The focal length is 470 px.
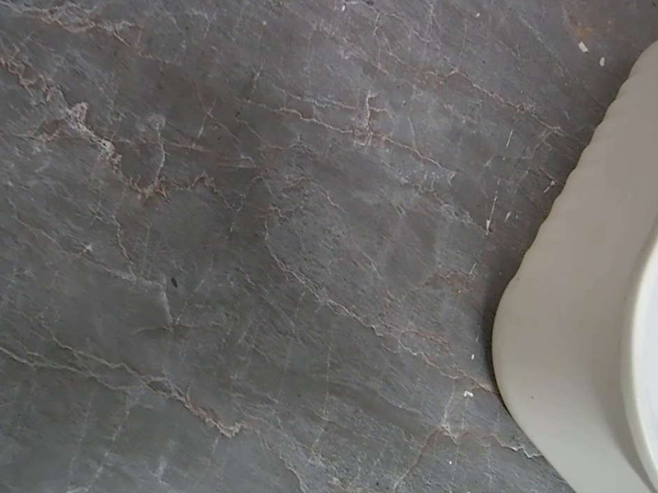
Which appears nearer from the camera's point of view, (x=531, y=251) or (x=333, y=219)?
(x=333, y=219)

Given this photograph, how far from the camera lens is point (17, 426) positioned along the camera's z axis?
0.123 m

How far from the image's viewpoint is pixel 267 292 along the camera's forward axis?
6.65 inches

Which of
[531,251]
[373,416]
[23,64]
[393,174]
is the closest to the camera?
[23,64]

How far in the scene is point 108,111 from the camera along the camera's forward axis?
0.150 m

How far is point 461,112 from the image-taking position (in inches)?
8.90

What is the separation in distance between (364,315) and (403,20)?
121 mm

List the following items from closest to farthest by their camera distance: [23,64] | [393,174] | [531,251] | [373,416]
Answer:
1. [23,64]
2. [373,416]
3. [393,174]
4. [531,251]

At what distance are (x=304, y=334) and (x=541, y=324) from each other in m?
0.086

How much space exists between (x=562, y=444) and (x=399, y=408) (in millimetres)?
60

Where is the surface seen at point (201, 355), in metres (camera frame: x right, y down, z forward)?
(-0.044, 0.035, 0.154)

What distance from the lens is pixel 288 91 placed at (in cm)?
18.5

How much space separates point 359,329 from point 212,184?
7.6cm

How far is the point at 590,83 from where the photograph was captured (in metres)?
0.271

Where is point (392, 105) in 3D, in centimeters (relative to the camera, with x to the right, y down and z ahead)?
(2.5, -5.5, 20.8)

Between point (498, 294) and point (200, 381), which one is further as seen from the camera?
point (498, 294)

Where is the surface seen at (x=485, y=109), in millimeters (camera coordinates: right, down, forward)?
(68, -57, 233)

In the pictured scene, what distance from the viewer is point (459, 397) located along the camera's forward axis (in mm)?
205

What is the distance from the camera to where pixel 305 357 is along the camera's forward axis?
173 millimetres

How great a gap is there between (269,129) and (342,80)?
0.039 m

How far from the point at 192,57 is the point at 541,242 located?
0.526 ft

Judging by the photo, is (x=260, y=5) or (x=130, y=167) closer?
(x=130, y=167)

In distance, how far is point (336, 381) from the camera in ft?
0.582
